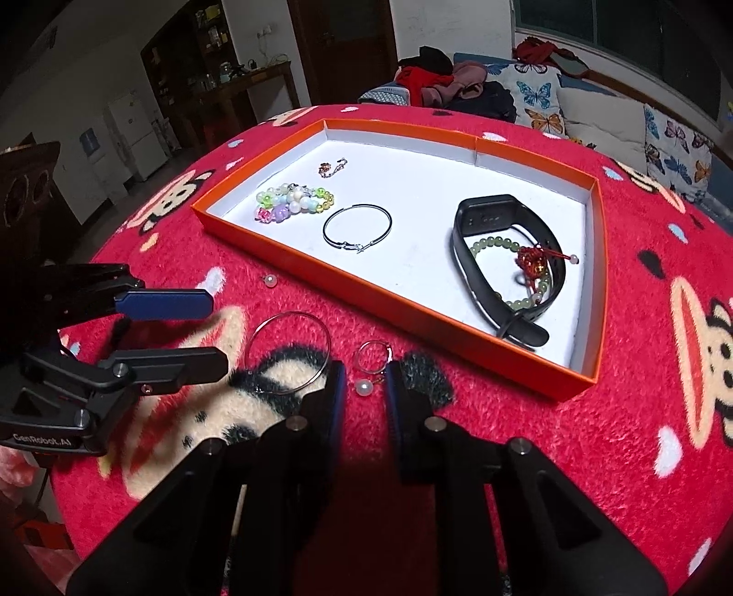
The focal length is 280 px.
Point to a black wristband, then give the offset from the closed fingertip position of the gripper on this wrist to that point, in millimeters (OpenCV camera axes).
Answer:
(500, 261), offset (80, -60, 28)

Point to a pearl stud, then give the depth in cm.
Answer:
(270,279), 17.4 cm

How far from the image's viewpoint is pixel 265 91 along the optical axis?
80.63 inches

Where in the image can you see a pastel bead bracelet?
(293,203)

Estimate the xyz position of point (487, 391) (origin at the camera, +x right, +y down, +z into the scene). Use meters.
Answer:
(0.055, 0.043, 0.117)

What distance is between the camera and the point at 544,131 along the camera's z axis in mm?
1029

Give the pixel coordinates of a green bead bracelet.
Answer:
(532, 270)

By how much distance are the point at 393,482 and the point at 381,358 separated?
5.9 cm

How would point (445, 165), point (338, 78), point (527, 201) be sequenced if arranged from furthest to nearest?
point (338, 78) > point (445, 165) > point (527, 201)

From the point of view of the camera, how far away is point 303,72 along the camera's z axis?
1.78 meters

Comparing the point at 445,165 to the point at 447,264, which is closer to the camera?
the point at 447,264

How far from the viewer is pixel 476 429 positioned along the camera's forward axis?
10.7 centimetres

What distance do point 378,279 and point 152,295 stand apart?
130mm

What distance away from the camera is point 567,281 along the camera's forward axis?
141mm

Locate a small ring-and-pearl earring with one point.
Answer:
(369, 372)

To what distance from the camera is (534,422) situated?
0.340 feet

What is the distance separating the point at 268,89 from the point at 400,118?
2617 millimetres

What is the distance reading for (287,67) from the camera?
1747mm

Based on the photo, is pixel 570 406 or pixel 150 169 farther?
pixel 150 169

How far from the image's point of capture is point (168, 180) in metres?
2.51

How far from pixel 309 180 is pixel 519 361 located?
0.23 metres

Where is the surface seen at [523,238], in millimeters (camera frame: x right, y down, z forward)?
(106, -41, 167)

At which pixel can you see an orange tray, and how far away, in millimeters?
(367, 300), 134 millimeters
